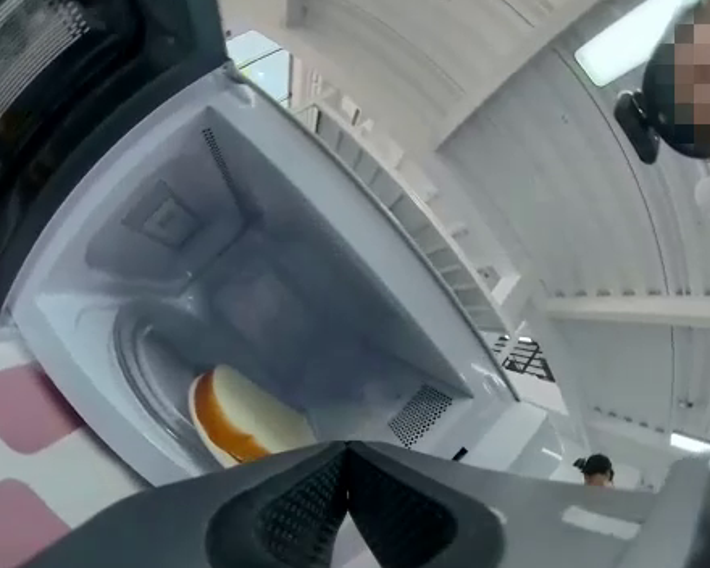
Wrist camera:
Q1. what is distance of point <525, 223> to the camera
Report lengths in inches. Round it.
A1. 78 inches

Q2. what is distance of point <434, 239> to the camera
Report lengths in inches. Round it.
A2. 58 inches

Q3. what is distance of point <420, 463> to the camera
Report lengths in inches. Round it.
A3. 3 inches

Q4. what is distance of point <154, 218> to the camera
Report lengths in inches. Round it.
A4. 8 inches

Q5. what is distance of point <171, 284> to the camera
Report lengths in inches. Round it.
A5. 12 inches

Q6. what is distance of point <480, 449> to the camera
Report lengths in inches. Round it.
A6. 6 inches

